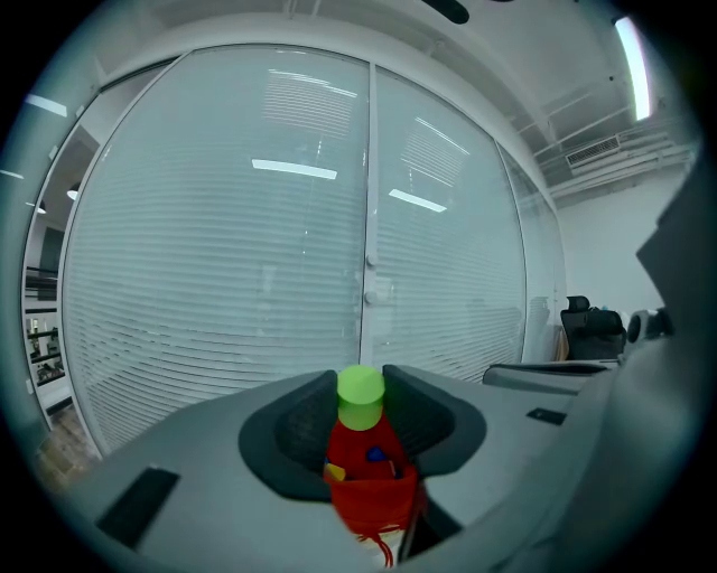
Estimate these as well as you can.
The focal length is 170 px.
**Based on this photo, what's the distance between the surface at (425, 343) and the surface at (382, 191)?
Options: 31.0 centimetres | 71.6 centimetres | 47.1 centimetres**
47.1 centimetres

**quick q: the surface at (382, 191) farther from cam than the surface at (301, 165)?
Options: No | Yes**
Yes

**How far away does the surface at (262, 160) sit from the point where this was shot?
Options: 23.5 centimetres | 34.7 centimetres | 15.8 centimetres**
34.7 centimetres

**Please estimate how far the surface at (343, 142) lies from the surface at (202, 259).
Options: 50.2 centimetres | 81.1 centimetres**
50.2 centimetres

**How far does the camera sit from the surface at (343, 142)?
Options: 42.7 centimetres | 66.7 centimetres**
42.7 centimetres

